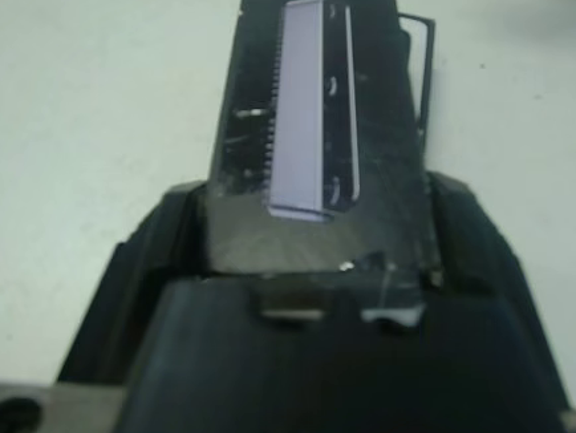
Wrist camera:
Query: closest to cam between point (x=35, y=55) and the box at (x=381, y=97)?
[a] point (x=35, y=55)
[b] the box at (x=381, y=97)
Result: b
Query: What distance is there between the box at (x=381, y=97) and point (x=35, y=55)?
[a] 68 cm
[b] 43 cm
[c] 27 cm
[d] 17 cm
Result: d
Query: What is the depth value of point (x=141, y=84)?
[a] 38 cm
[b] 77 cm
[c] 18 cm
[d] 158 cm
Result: c
